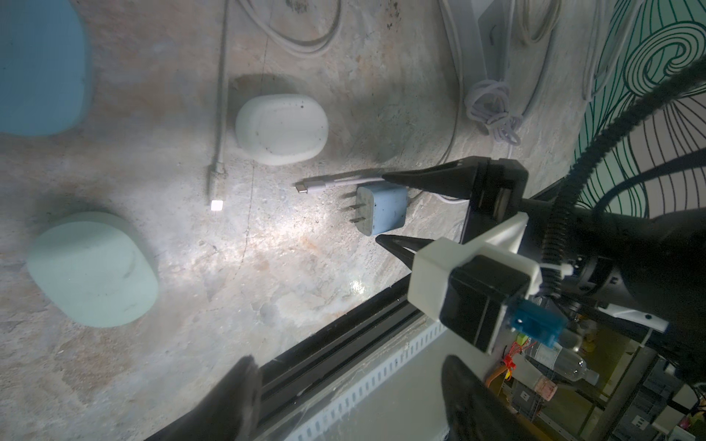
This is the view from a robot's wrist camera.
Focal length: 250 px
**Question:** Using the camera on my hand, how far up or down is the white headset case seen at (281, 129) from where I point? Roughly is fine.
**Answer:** 7 cm up relative to the gripper axis.

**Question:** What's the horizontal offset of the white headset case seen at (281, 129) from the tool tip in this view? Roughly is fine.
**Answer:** It comes to 4 cm to the left.

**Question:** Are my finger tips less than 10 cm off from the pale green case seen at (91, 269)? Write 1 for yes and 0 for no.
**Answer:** 0

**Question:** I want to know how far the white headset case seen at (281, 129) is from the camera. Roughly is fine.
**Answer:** The depth is 16 cm.

